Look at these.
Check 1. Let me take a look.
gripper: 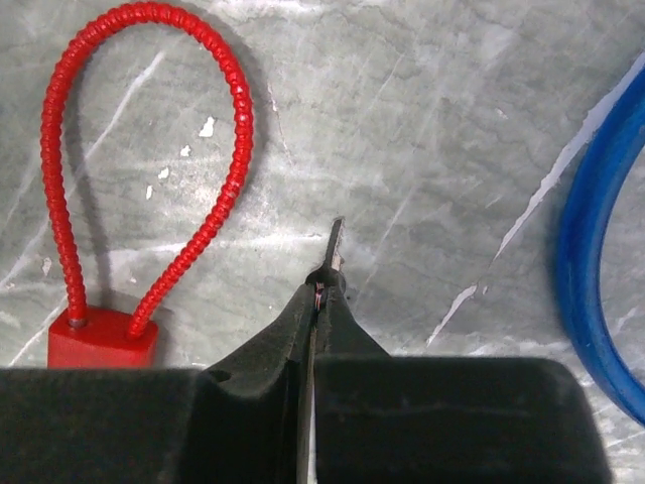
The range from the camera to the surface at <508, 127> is 13 cm.
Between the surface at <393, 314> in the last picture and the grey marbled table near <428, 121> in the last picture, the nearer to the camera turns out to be the grey marbled table near <428, 121> in the last picture.
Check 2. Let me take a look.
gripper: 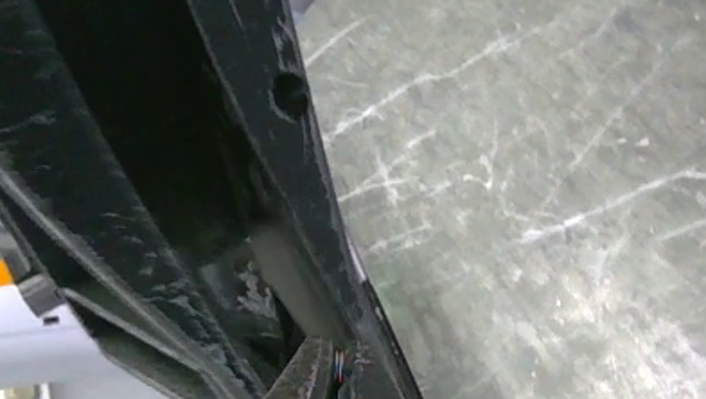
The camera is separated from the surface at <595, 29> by 47 cm.
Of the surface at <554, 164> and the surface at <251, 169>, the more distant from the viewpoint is the surface at <554, 164>.
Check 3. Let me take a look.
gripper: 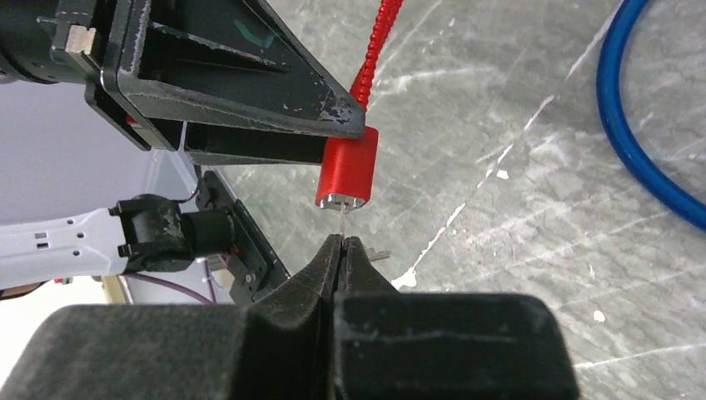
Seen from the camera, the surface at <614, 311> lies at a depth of 23 cm.
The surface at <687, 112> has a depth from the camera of 20 cm.
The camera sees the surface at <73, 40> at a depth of 11 cm.
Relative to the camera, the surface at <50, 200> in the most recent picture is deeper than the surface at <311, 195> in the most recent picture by 22 cm.
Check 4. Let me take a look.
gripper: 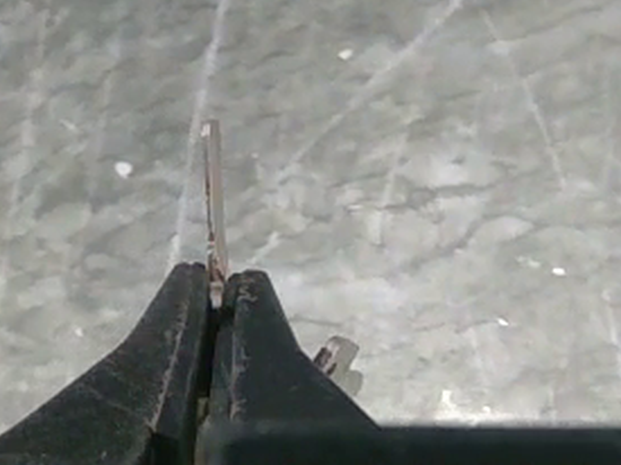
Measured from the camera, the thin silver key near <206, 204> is 35 cm away.
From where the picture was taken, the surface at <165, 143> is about 35 cm away.
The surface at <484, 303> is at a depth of 31 cm.
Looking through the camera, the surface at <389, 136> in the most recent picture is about 32 cm away.
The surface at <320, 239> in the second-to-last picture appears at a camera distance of 41 cm.
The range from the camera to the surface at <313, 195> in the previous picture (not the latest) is 41 cm.
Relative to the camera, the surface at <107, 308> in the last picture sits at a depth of 38 cm.
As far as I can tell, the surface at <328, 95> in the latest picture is 32 cm from the camera.
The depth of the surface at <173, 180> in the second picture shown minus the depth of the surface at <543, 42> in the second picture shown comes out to -34 cm.
